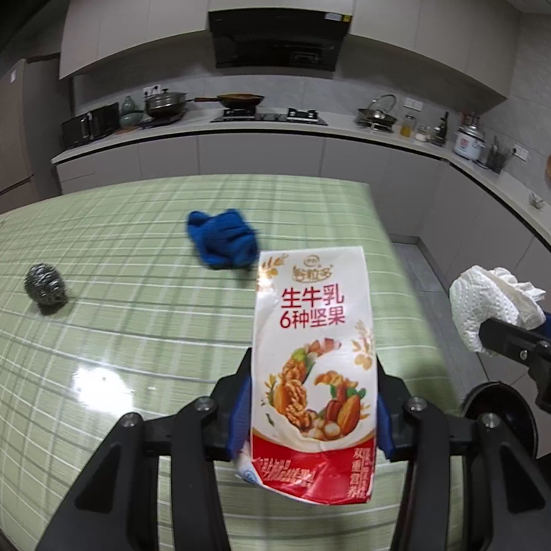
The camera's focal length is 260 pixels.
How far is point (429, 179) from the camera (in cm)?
153.4
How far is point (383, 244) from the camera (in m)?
0.330
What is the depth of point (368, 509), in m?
0.120
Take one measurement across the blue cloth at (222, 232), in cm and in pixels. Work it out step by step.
Real span: about 6.1 cm
Edge pixels: (221, 212), (224, 269)
Span in the image = sqrt((224 - 221)^2 + (269 - 212)^2) = 57 px
